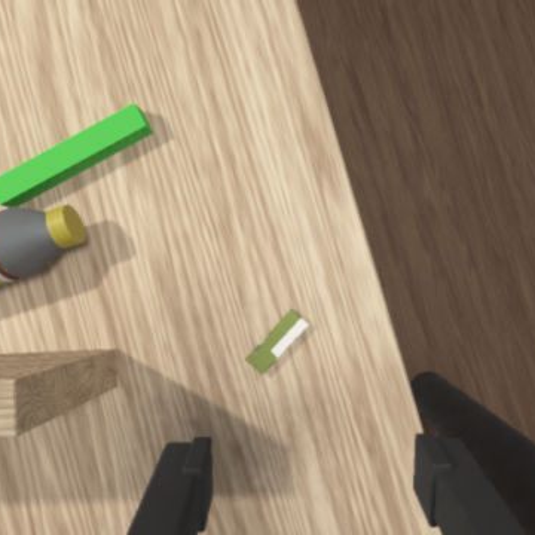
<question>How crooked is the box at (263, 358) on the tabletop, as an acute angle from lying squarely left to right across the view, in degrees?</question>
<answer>47</answer>
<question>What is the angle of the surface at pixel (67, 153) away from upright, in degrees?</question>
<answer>90</answer>
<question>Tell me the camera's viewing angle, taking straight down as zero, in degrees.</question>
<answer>6</answer>
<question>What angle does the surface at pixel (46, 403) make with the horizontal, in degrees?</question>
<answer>90</answer>
